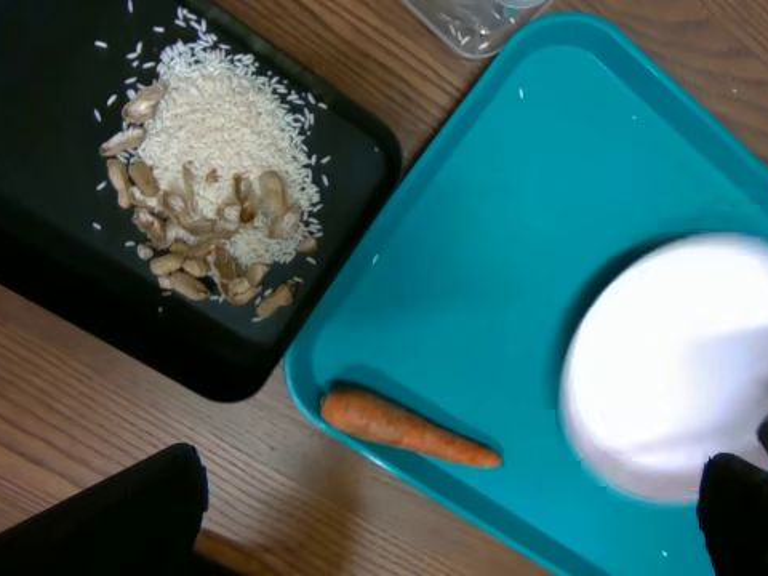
Operator: how far is the carrot @ [359, 413] away from the gripper tips
In cm, please. Reply in plain English.
Robot: Distance from the fingertips to the carrot @ [359, 413]: 23.3 centimetres.
Operator: distance gripper fingertips→the black tray @ [28, 74]? In cm, please. Reply in plain English.
Robot: Distance from the fingertips to the black tray @ [28, 74]: 33.5 centimetres.
Operator: how far the teal tray @ [578, 167] from gripper fingers
In cm, please. Reply in plain English.
Robot: The gap between the jaw tips and the teal tray @ [578, 167] is about 26.6 centimetres.
Operator: How far is the white bowl @ [700, 354] from the end of the gripper fingers? In cm, please. Reply in plain English.
Robot: The gap between the jaw tips and the white bowl @ [700, 354] is about 31.0 centimetres.
